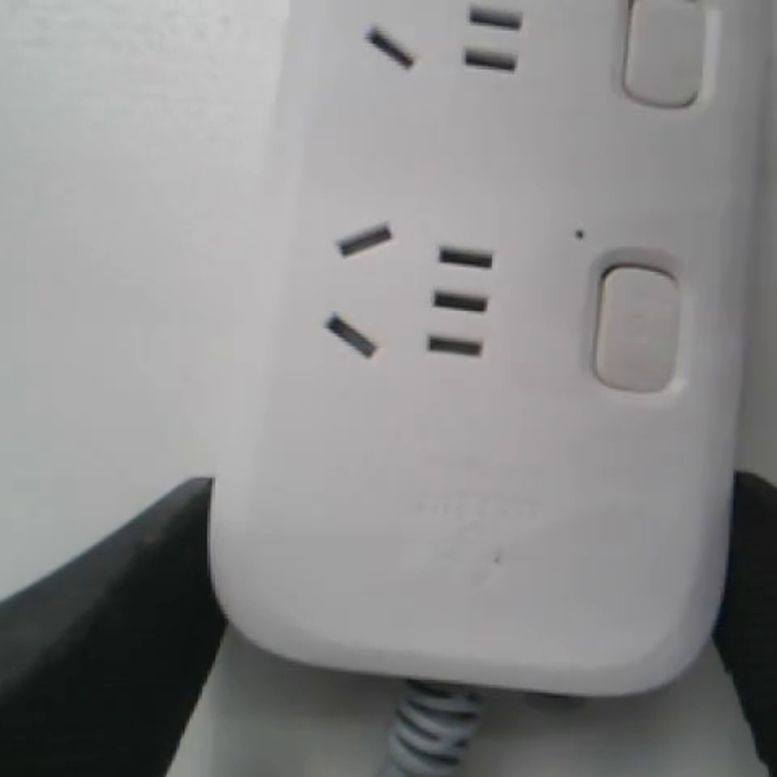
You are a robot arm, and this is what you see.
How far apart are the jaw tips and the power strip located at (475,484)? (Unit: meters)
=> 0.024 m.
